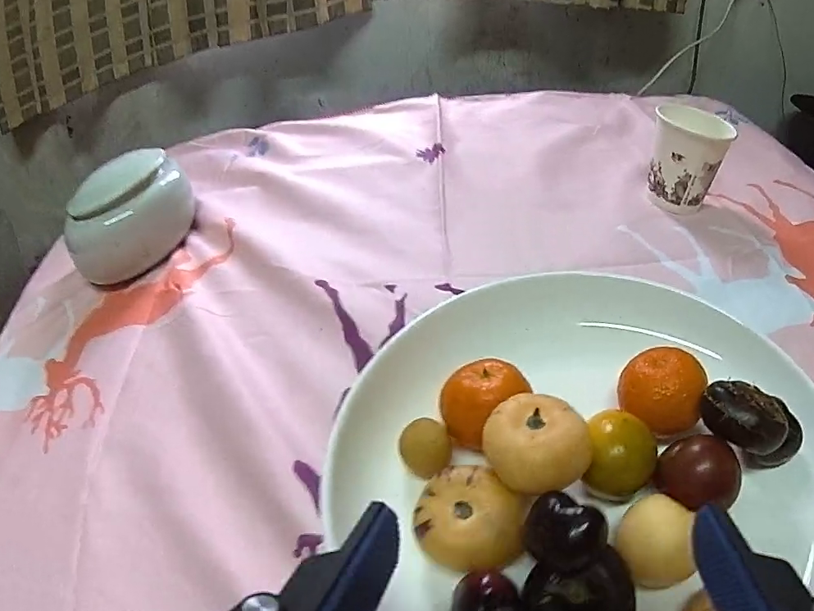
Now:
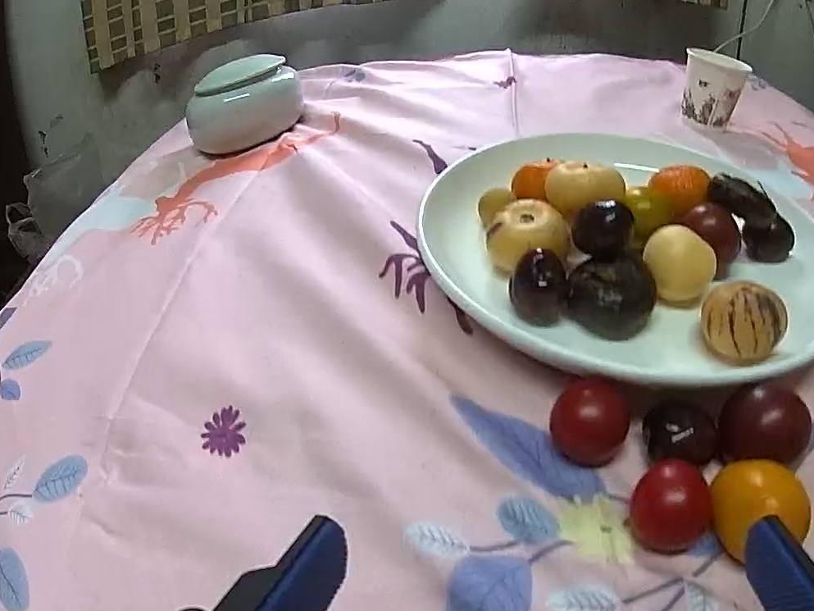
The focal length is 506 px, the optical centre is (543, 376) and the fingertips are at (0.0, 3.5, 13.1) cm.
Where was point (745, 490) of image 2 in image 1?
out of view
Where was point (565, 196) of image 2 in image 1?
[513, 476]
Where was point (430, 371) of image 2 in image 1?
out of view
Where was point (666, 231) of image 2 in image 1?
[647, 508]
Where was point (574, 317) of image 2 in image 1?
out of view
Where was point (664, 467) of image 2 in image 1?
out of view
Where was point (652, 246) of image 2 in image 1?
[629, 530]
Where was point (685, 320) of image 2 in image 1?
[671, 596]
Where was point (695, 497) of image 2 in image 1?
out of view
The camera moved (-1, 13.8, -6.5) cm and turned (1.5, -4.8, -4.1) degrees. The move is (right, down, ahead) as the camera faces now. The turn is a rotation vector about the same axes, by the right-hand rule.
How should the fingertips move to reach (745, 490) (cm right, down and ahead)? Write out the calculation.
Same point in image 1: out of view, so can't triangulate
Depth by eye ≈ 16.5 cm
Right of the camera ≈ 7.1 cm
Down from the camera ≈ 4.0 cm
From the fingertips = (right, down, depth) - fingertips = (7.1, 4.0, 16.5) - (0.0, 3.5, 13.1) = (7.1, 0.5, 3.4) cm
Would the fingertips close on that exact spot? no
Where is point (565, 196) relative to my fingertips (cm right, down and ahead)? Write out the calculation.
Same point in image 1: (513, 476)
Lens distortion: small
Corrected for the turn = (513, 476) rotated by (-1.5, 4.8, 4.1) degrees = (548, 489)
Disparity in y = 489 - 196 = 293 px
Pixels from centre = 489 - 376 = 113 px
Depth = (focal length · move down - pixels from centre · move ahead) / disparity = (506 · 13.8 - 113 · (-6.5)) / 293 = (6982.8 - (-734.5)) / 293 = 7717.3 / 293 = 26.3 cm
Right of the camera ≈ 1.2 cm
Down from the camera ≈ -9.8 cm
From the fingertips = (right, down, depth) - fingertips = (1.2, -9.8, 26.3) - (0.0, 3.5, 13.1) = (1.2, -13.3, 13.2) cm
Would the fingertips close on that exact spot? no
